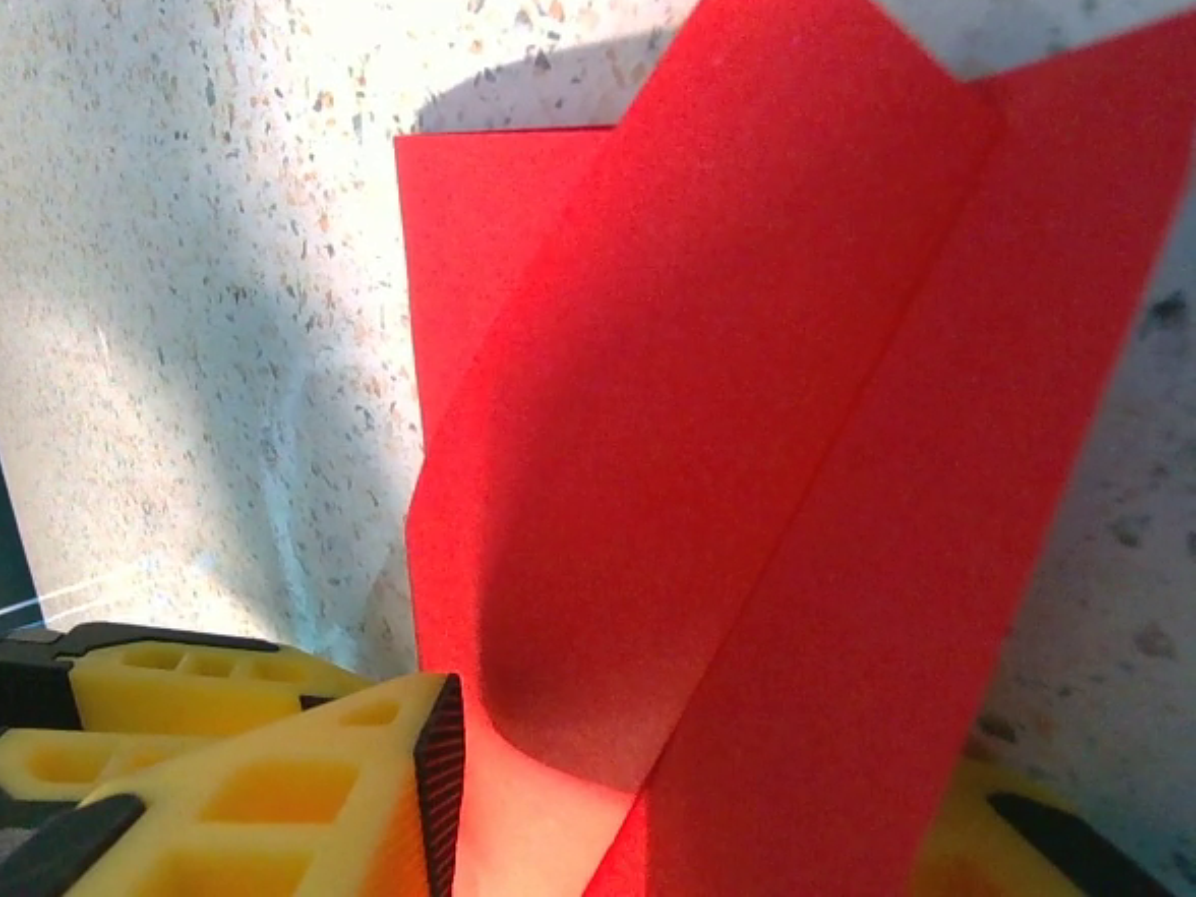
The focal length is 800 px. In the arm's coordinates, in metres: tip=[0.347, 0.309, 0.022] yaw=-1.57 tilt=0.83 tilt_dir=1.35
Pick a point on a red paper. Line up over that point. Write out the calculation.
Red paper: pixel (651, 403)
Where the gripper would land: (564, 709)
Gap right in the picture ≈ 0.010 m
Gap up in the picture ≈ 0.039 m
Picture right, in the arm's axes = (cos(yaw), sin(yaw)) = (cos(-1.57), sin(-1.57)) = (0.001, -1.000)
Picture up, in the arm's axes = (-sin(yaw), cos(yaw)) = (1.000, 0.001)
Move = gap right × picture right + gap up × picture up = 0.010 × (0.001, -1.000) + 0.039 × (1.000, 0.001) = (0.039, -0.010) m
Goal = tip + move = (0.347, 0.309) + (0.039, -0.010) = (0.386, 0.299) m
Distance to move = √(0.039² + (-0.010)²) = 0.040 m
Lined up to begin with (within 0.02 m)? 0.040 ≥ 0.02, so no
